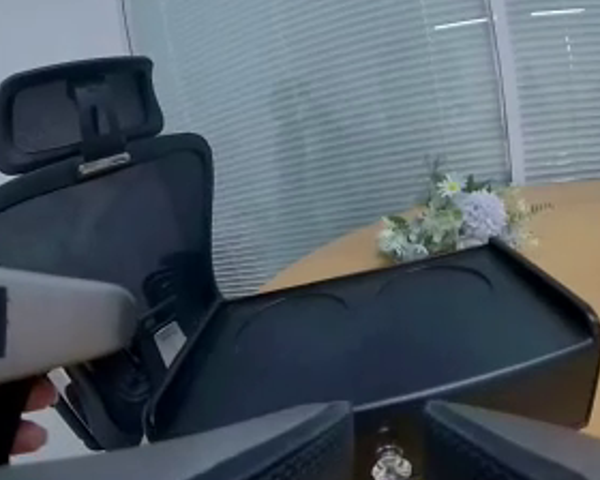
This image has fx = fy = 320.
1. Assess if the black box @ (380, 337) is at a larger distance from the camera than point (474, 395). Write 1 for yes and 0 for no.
1
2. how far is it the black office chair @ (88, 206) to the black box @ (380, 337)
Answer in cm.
56.4
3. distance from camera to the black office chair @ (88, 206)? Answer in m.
0.544
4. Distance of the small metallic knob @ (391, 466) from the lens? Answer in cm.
12.7
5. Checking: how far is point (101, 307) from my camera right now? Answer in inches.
4.0
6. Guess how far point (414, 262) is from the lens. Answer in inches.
9.4
